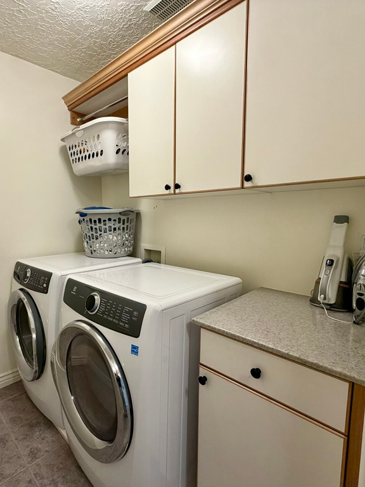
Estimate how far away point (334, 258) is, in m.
1.040
